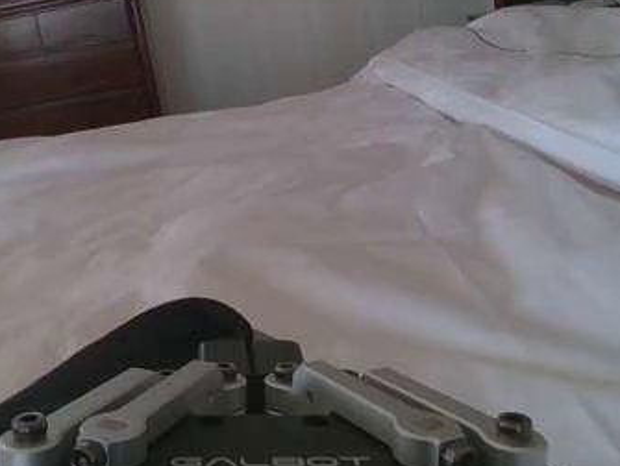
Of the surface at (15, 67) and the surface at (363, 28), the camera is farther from the surface at (363, 28).
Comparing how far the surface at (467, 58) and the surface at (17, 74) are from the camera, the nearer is the surface at (467, 58).
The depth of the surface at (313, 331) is 53 cm.
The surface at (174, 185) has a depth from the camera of 88 cm.
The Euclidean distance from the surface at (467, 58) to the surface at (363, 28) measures 217 cm.
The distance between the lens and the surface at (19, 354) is 54 cm.
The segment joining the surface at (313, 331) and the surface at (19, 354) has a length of 23 cm.
